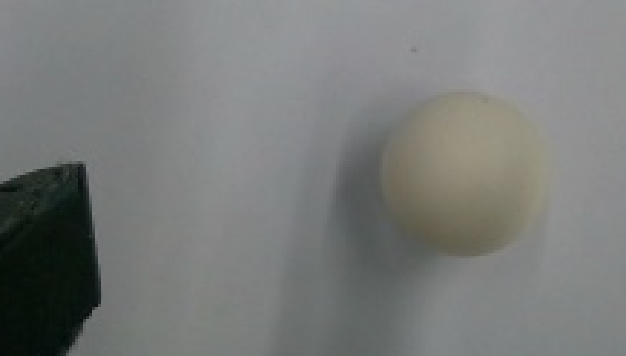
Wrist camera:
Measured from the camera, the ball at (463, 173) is 139 millimeters away.
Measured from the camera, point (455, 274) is 176 millimeters away.
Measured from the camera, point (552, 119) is 177 millimeters away.
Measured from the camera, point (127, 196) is 183 millimeters away.
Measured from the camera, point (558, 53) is 178 millimeters away.
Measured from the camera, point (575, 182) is 176 millimeters away.
